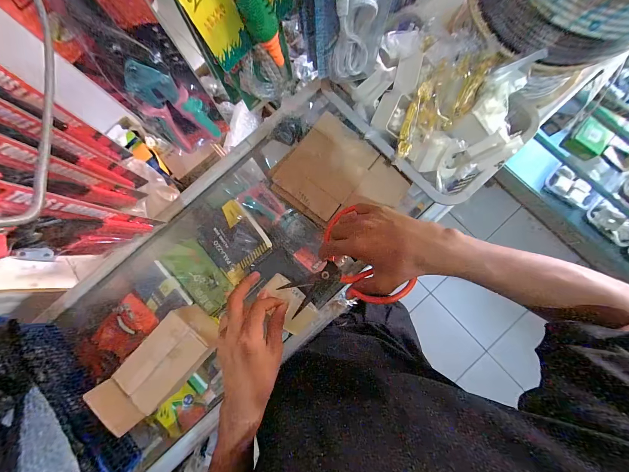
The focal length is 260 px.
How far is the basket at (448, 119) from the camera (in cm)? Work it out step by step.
Edge pixels: (356, 106), (533, 107)
Real span ≈ 28.8 cm
Apparent span = sqrt((533 - 356)^2 + (107 - 106)^2) = 177 px
Depth = focal length * real span / apparent span = 260 * 28.8 / 177 = 42.3 cm
